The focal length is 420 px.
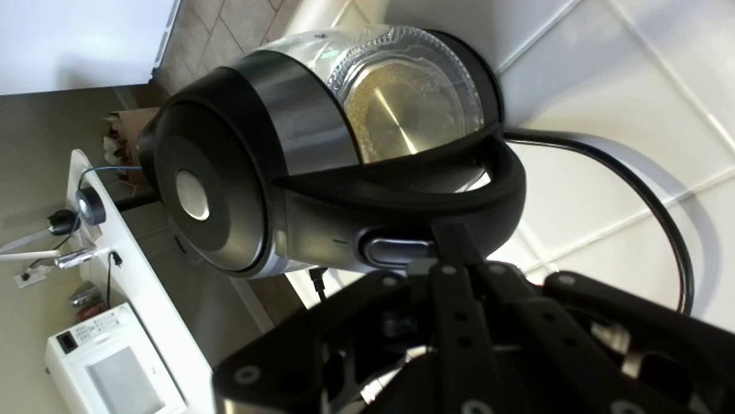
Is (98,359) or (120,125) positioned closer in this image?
(98,359)

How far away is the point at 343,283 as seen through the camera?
1.841 ft

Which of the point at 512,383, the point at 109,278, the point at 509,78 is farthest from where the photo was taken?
the point at 109,278

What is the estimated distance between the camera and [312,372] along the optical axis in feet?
0.287

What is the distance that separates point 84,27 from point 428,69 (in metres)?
2.244

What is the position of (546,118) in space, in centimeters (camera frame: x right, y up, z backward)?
(14.0, 7.1, -33.5)

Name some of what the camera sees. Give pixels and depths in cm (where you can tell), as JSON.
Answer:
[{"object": "oval button", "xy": [395, 250], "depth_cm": 18.3}, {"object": "black cord", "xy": [638, 184]}]

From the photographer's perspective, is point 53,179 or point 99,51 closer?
point 99,51

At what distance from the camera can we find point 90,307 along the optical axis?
2030mm

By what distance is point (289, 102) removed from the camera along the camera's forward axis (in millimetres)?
206

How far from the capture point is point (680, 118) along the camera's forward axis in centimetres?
28.2

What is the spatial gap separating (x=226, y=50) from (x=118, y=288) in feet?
4.001

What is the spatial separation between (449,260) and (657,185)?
0.814 feet

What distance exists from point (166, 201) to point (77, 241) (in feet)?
7.079

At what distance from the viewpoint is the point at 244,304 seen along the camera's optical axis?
2.546 m

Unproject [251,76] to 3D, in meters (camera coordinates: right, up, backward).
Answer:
(-0.059, 0.066, -0.210)

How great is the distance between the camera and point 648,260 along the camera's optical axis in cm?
32.1

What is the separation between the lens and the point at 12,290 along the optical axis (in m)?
1.978
